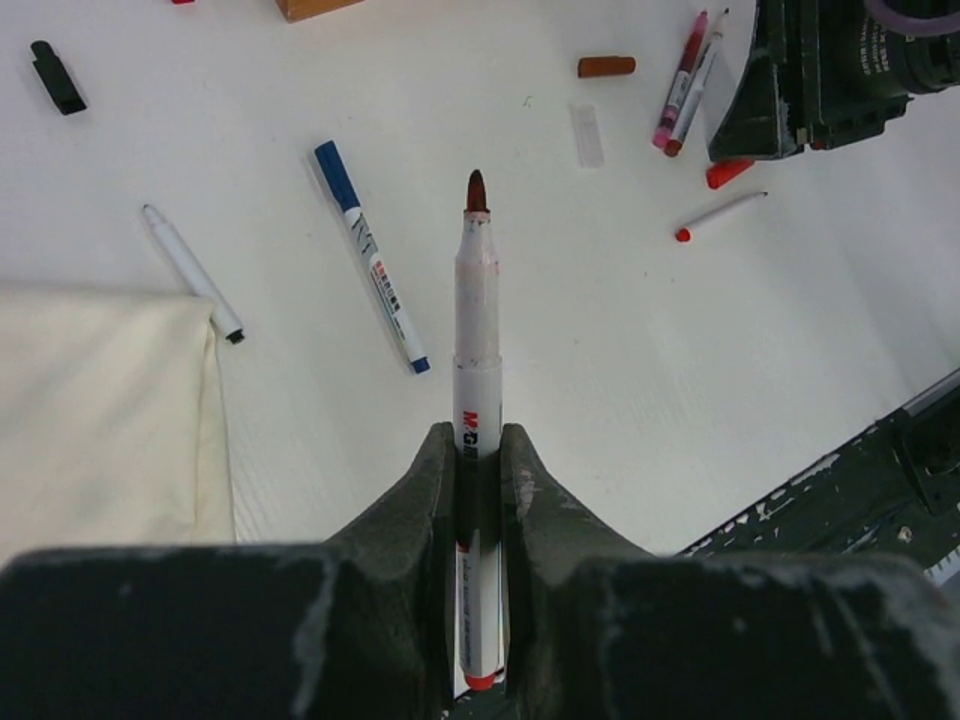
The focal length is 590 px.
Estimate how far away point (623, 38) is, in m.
0.405
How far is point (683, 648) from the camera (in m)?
0.030
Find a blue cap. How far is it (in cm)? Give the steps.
Pixel: (327, 158)
Edge pixels: (322, 144), (350, 207)
Apparent size = √((350 - 322)² + (207 - 144)²) = 69 px
True size ≈ 3.8 cm
Depth = focal length × true size / apparent size = 590 × 3.8 / 69 = 32.5 cm
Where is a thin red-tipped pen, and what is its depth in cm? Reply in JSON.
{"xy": [482, 195], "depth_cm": 10.1}
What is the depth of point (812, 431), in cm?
41.6
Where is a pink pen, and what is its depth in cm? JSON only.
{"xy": [681, 83], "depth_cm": 40.6}
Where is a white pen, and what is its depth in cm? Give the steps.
Pixel: (225, 318)
Edge pixels: (146, 206), (240, 341)
Apparent size = √((240 - 146)² + (341 - 206)²) = 165 px
True size ≈ 8.4 cm
Depth = focal length × true size / apparent size = 590 × 8.4 / 165 = 30.0 cm
